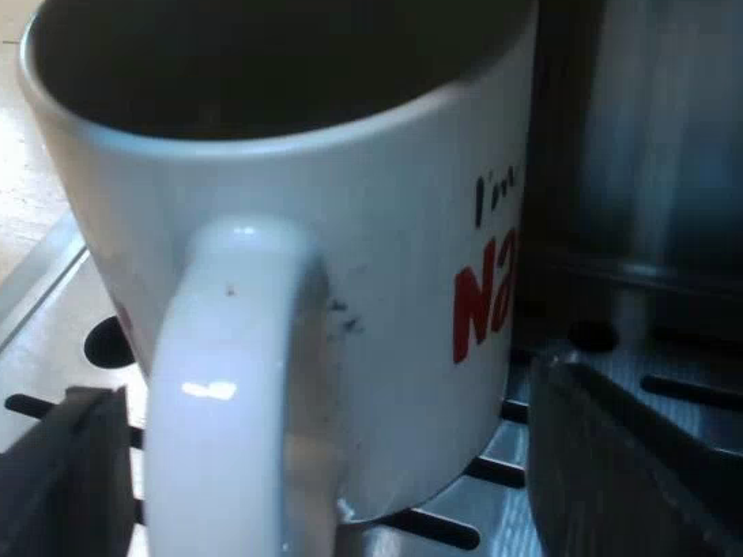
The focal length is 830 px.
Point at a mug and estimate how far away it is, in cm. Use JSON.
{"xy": [278, 278], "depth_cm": 10.5}
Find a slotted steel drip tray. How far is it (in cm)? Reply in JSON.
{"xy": [42, 338], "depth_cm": 21.9}
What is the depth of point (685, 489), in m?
0.082
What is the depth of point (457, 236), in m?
0.127
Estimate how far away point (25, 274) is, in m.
0.245
